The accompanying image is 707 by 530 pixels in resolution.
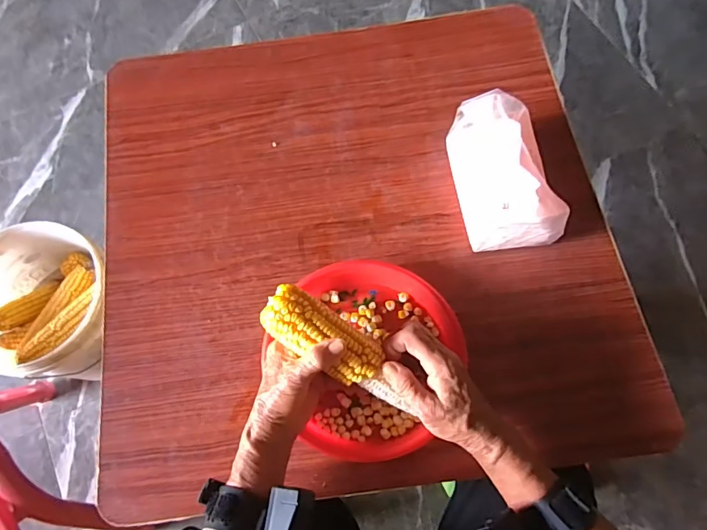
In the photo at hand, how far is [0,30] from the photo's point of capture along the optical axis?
48.79 inches

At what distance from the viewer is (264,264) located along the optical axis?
53.4 centimetres

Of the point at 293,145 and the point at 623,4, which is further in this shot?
the point at 623,4

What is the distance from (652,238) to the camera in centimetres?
115.6

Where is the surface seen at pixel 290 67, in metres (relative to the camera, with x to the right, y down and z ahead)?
(-0.088, -0.266, 0.637)

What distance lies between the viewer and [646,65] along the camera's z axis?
137.3cm

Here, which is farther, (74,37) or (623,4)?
(623,4)

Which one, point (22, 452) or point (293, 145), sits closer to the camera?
point (293, 145)

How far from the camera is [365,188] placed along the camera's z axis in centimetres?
57.8

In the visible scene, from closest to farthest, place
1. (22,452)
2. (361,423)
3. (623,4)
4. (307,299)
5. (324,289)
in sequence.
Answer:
(307,299)
(361,423)
(324,289)
(22,452)
(623,4)

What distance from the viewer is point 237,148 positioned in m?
0.59

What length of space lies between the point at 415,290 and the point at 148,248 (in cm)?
31.7

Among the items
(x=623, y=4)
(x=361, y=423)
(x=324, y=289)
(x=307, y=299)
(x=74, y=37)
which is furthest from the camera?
(x=623, y=4)

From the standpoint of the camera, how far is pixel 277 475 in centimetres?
38.7

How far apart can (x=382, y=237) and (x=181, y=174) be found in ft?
0.87

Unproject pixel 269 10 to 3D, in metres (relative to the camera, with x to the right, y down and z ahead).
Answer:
(-0.243, -0.714, 1.332)

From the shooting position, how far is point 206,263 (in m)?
0.53

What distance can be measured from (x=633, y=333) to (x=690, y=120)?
1.10 meters

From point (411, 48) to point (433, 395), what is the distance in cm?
47.9

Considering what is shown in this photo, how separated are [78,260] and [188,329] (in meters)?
0.47

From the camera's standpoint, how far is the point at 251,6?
1.33 meters

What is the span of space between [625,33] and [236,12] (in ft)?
3.61

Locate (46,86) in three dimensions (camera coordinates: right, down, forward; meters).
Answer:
(-0.815, -0.468, 1.189)
